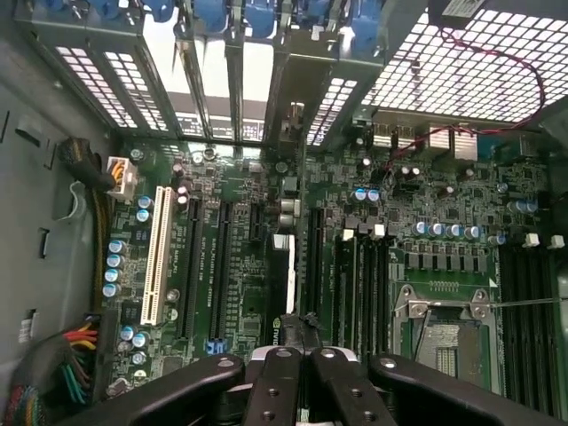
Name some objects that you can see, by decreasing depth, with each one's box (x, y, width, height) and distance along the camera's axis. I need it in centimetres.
- black expansion slot: [500, 245, 62, 173]; 24.7 cm
- blue capacitor: [367, 190, 13, 12]; 24.4 cm
- black expansion slot: [304, 209, 20, 105]; 24.0 cm
- black expansion slot: [209, 201, 24, 138]; 23.5 cm
- black expansion slot: [176, 200, 28, 139]; 23.0 cm
- blue capacitor: [138, 196, 16, 13]; 22.8 cm
- blue capacitor: [136, 209, 15, 14]; 22.5 cm
- white pci slot: [140, 186, 33, 139]; 22.3 cm
- blue capacitor: [108, 240, 19, 14]; 22.0 cm
- blue capacitor: [105, 268, 17, 15]; 21.6 cm
- blue capacitor: [102, 283, 19, 15]; 21.4 cm
- blue capacitor: [120, 326, 16, 15]; 21.2 cm
- blue plastic clip: [245, 0, 31, 38]; 13.7 cm
- blue plastic clip: [351, 0, 30, 55]; 13.5 cm

